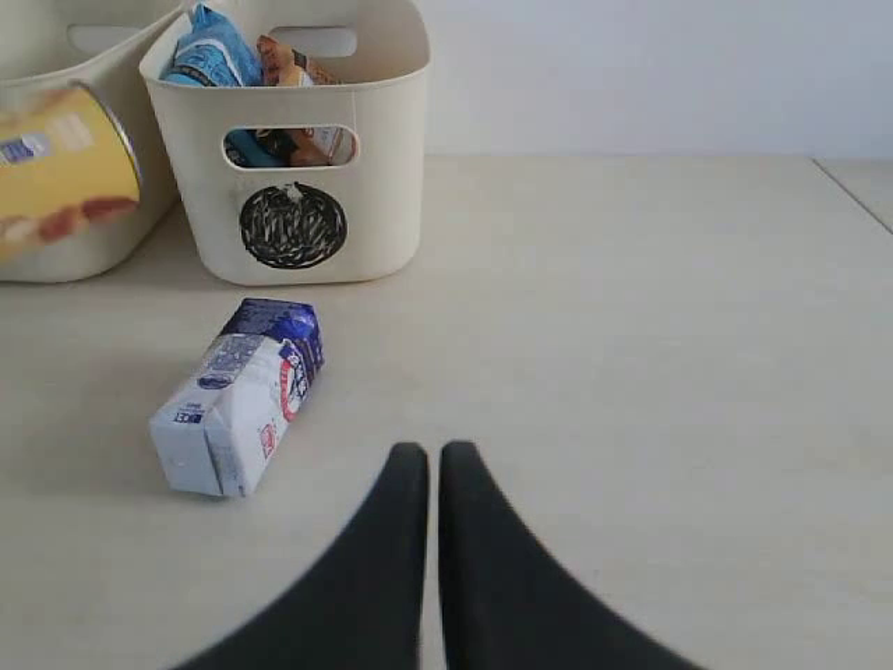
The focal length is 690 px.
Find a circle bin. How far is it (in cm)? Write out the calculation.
Pixel: (370, 196)
Endpoints: (166, 142), (423, 142)
Size in the image = 423 - 166 = 257 px
True size ~ 15.7 cm
Depth = focal length * true size / size in the image = 690 * 15.7 / 257 = 42.2 cm
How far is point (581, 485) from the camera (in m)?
0.340
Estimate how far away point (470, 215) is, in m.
0.570
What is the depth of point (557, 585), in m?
0.075
